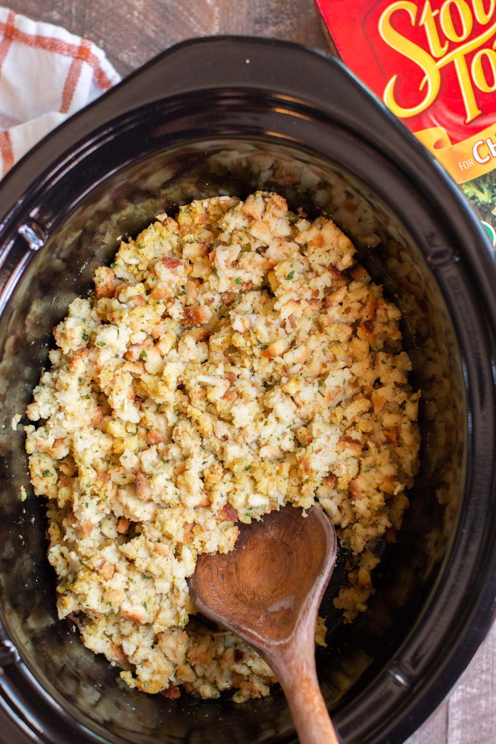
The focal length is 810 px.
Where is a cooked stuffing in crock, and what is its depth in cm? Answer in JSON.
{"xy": [215, 425], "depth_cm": 37.6}
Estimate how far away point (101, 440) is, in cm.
38.2
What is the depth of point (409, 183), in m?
0.34
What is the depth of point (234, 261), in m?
0.39
